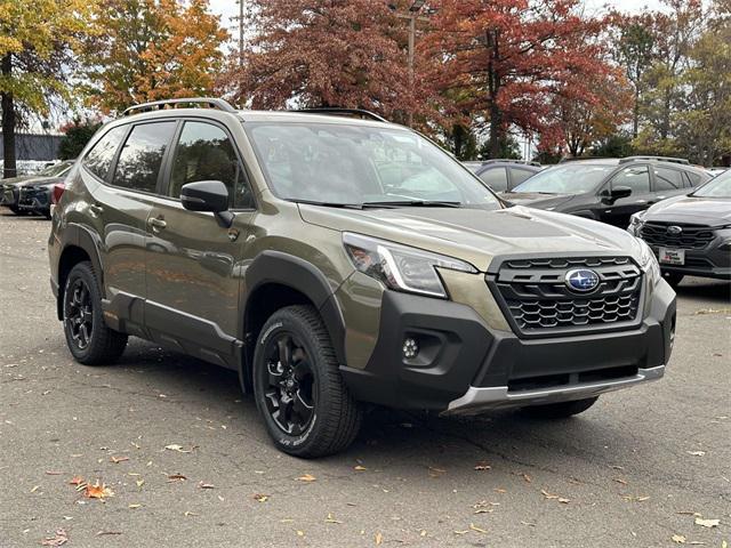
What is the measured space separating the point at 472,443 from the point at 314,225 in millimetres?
1495

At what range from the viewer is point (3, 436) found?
189 inches

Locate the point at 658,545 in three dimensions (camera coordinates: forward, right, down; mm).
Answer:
(3613, 1190, 1102)

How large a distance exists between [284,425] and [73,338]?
2.70 metres

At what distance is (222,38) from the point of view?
3797cm

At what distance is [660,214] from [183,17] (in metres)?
31.4

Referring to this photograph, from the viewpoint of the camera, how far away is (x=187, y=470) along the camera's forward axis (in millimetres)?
4309

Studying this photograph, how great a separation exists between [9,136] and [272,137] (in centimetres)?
2838

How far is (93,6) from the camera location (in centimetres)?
3098

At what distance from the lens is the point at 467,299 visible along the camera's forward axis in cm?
394

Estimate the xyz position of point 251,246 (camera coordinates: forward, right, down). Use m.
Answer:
(4.73, -0.60, -0.15)

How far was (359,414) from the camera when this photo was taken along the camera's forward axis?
4.32m

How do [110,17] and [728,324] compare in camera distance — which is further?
[110,17]

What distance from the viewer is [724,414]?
220 inches

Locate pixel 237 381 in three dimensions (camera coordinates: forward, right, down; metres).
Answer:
(6.09, -0.88, 0.74)

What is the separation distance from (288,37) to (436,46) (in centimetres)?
525

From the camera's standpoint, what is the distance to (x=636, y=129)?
2057 inches

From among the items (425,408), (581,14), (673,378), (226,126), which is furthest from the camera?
(581,14)

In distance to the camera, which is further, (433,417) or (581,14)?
(581,14)

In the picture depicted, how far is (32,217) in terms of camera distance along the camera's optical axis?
2303 centimetres

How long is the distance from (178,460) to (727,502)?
8.63 feet

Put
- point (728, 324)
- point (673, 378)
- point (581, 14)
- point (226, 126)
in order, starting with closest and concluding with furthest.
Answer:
point (226, 126), point (673, 378), point (728, 324), point (581, 14)

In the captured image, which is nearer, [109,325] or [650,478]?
[650,478]
